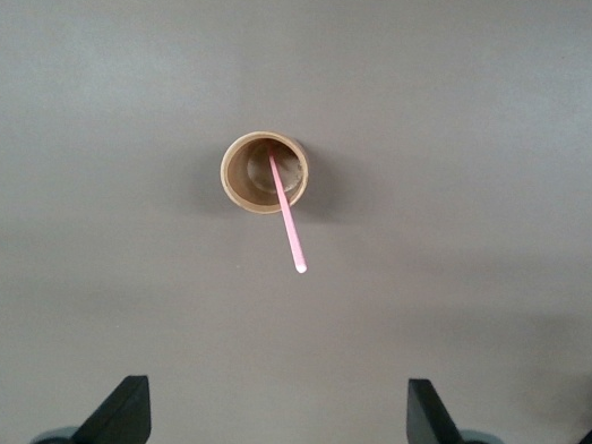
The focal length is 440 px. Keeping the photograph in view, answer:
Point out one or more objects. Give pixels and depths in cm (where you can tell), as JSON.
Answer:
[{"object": "tan cup", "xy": [265, 172]}, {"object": "chopstick", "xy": [288, 216], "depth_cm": 40.0}]

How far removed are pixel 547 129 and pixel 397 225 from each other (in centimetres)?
21.2

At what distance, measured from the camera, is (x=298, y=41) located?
51.7 cm

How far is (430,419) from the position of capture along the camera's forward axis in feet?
0.387

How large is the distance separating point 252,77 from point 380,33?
0.159 metres

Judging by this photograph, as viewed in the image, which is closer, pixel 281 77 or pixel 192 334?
pixel 281 77

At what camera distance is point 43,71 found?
0.542 metres

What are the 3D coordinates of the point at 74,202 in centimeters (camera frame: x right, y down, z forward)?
(-28.3, -2.5, 56.7)

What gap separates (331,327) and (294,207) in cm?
16.6

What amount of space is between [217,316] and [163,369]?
0.111 meters

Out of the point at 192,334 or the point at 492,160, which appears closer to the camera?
the point at 492,160

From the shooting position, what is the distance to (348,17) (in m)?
0.509

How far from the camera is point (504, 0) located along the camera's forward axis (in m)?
0.494

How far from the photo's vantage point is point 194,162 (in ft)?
1.801

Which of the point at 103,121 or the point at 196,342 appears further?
the point at 196,342

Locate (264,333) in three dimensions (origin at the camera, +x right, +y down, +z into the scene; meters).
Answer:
(-0.042, 0.148, 0.582)

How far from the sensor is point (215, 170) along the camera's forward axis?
0.549m

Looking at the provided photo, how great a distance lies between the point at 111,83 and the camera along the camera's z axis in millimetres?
539
